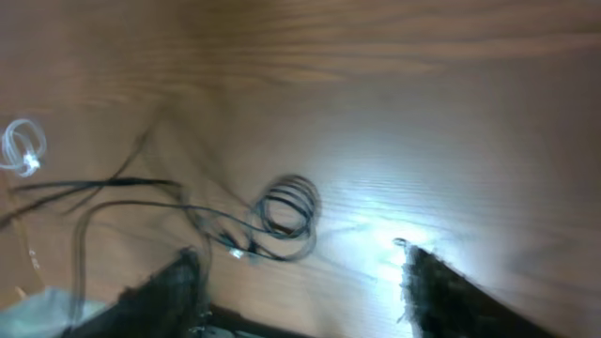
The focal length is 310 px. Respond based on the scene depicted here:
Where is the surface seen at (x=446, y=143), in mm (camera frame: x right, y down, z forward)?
(155, -25, 317)

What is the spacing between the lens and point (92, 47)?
489mm

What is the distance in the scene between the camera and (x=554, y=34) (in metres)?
0.259

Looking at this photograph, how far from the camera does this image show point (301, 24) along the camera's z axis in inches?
13.55

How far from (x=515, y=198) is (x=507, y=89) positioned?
10.9 centimetres

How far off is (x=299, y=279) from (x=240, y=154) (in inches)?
7.91

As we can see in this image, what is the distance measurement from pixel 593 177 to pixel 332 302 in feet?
1.074

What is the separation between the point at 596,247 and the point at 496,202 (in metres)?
0.092

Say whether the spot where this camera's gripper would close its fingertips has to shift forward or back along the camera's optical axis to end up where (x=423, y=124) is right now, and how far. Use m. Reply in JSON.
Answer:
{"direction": "forward", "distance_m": 0.226}

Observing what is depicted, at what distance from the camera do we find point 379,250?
382 mm

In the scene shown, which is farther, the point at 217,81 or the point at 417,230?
the point at 217,81

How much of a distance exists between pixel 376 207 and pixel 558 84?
21.0 cm

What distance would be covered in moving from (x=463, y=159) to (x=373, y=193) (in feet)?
0.341

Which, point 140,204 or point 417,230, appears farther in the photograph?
point 140,204

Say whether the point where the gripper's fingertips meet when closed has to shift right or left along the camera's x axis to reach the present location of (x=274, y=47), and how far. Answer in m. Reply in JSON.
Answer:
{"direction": "left", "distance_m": 0.027}

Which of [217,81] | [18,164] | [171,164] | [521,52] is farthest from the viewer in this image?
[18,164]

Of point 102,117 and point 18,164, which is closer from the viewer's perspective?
point 102,117

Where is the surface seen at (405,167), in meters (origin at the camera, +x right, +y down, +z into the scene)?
(0.121, 0.000, 0.341)

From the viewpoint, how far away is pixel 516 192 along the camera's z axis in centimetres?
30.3

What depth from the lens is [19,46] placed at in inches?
22.31

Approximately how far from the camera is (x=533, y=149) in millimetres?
288

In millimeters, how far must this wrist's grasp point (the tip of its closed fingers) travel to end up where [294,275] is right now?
376

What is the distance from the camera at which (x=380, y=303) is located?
40.3cm

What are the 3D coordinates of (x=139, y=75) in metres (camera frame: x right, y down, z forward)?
(-0.243, -0.141, 0.464)

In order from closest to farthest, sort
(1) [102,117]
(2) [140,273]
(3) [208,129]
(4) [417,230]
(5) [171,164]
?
(4) [417,230], (3) [208,129], (5) [171,164], (1) [102,117], (2) [140,273]

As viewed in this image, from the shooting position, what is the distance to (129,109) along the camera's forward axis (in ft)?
1.617

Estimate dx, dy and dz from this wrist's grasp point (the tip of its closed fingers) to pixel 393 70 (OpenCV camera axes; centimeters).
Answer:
(10.1, -13.6, 22.4)
